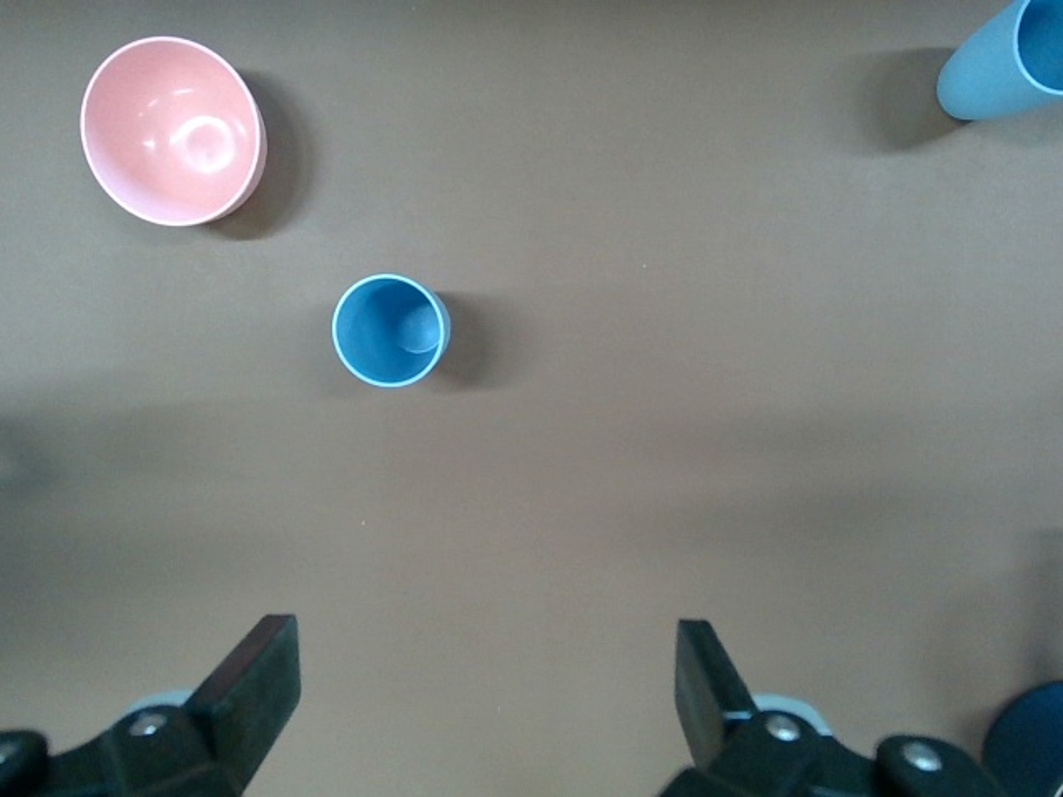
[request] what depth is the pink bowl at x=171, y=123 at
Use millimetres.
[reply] 513 mm
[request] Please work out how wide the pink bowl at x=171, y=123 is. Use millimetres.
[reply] 130 mm
